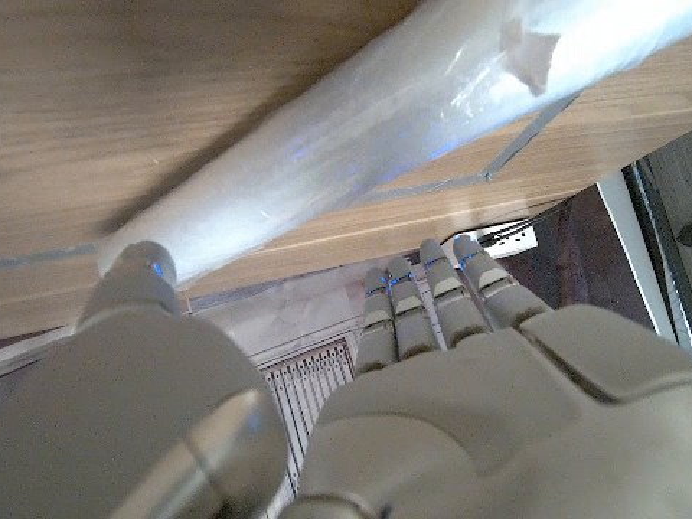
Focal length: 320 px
Between the surface at (261, 46) and the roll located at (391, 117), what's the distance? In metres, please.
Approx. 0.052 metres
Tell me which of the surface at (575, 178) and the roll located at (391, 117) is more distant from the lens.
The surface at (575, 178)
I'm wondering how far the surface at (75, 159) is from the surface at (575, 178). In metres, please.
Approx. 0.457 metres
Which one's nearer, the surface at (653, 64) or the surface at (134, 95)?
The surface at (134, 95)
Can you tell me which is farther away, the surface at (312, 404) or the surface at (261, 46)?
The surface at (312, 404)
What's the distance to the surface at (561, 245) from the camera position? In metres, please.
Approx. 0.603 metres
How far away from the viewer does the surface at (75, 159) sit? In metres, please.
Approx. 0.155 metres
How far would I have to move to get from the surface at (561, 245) to the surface at (134, 95) in a straight line? In metres, please.
Approx. 0.695 metres
